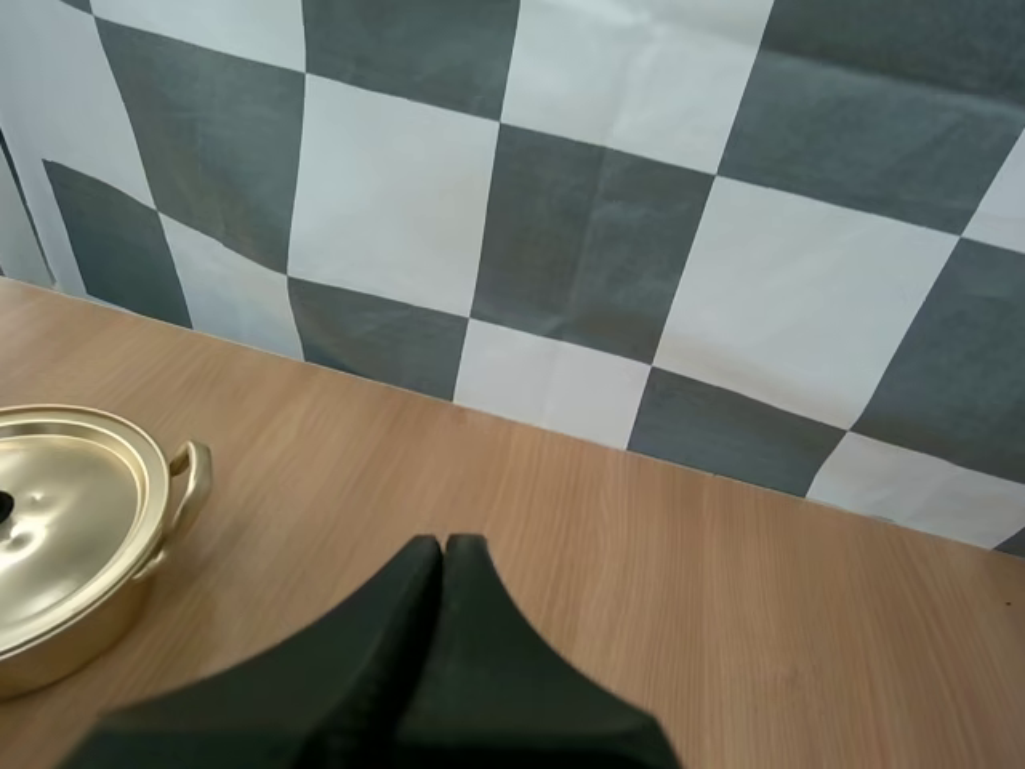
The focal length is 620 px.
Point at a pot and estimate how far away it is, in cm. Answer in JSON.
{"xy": [90, 521], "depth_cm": 33.4}
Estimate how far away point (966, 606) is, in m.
0.46
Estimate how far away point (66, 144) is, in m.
0.57
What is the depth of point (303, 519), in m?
0.43
